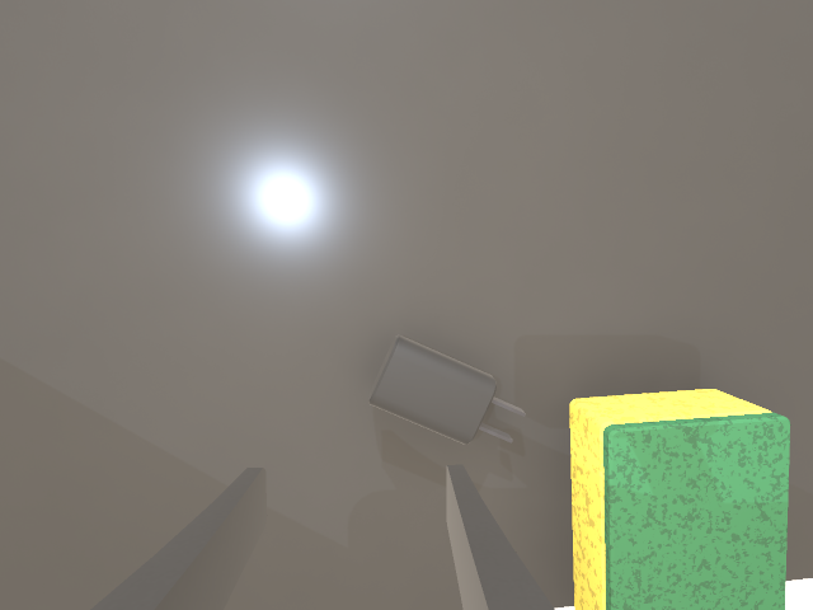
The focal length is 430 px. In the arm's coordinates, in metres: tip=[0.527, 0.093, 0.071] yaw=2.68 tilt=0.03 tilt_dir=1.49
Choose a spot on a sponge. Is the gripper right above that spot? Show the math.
Sponge: at (678, 502)
Spot straight below the gripper: (371, 396)
Offset right in the picture ≈ 0.117 m
Offset up in the picture ≈ -0.037 m
Picture right, in the arm's axes = (cos(yaw), sin(yaw)) = (cos(2.68), sin(2.68)) = (-0.895, 0.445)
Picture up, in the arm's axes = (-sin(yaw), cos(yaw)) = (-0.445, -0.895)
Move = offset right * picture right + offset up * picture up = 0.117 * (-0.895, 0.445) + (-0.037) * (-0.445, -0.895) = (-0.088, 0.085) m
New position = tip + move = (0.527, 0.093) + (-0.088, 0.085) = (0.439, 0.178) m
Length of the move = sqrt((-0.088)^2 + 0.085^2) = 0.122 m
Lined up (within 0.02 m)? 0.122 >= 0.02, so no
